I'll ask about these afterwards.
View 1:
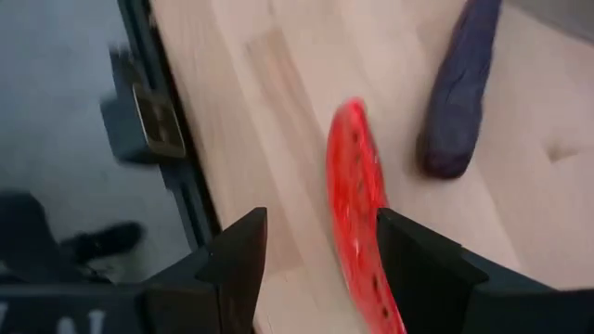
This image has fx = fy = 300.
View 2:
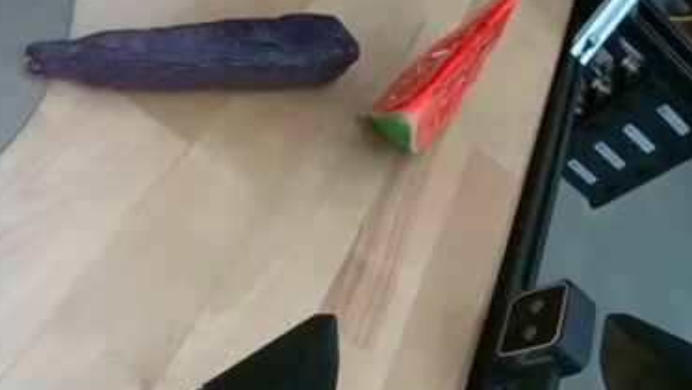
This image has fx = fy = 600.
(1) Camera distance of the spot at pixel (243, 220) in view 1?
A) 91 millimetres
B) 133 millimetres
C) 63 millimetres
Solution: A
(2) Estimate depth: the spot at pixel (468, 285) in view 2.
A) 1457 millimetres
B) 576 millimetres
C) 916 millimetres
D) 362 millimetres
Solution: D
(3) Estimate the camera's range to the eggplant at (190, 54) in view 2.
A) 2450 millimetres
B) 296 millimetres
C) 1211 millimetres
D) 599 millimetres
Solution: B
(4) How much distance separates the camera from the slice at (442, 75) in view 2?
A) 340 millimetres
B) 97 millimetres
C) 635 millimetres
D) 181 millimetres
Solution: A
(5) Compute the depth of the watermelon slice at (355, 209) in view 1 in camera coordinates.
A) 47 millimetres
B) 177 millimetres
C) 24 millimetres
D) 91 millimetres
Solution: B
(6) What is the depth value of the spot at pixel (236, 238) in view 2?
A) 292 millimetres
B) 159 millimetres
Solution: A
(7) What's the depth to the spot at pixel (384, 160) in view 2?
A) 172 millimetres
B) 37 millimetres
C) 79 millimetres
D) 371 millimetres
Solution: D
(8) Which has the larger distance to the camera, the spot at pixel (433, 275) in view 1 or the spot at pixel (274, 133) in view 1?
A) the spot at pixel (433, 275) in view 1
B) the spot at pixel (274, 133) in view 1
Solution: B
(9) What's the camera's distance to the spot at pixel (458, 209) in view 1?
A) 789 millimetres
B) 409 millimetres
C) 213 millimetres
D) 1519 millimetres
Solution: C
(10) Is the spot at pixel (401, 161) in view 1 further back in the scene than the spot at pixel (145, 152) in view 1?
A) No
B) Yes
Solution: B
